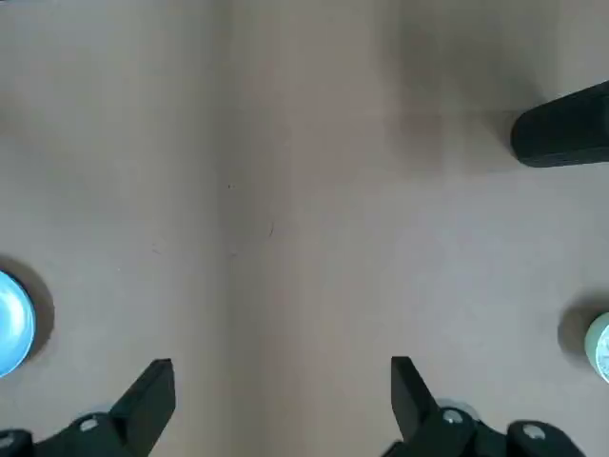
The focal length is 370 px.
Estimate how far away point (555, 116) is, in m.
0.499
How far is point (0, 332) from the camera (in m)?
0.584
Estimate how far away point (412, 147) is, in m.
0.593
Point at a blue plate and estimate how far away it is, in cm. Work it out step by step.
Location: (17, 319)
Edges: (17, 283), (17, 366)
Size in pixels = 366 − 283 = 83 px
Physical size ≈ 13.3 cm
Distance = focal length × physical size / size in pixels = 370 × 13.3 / 83 = 59.3 cm
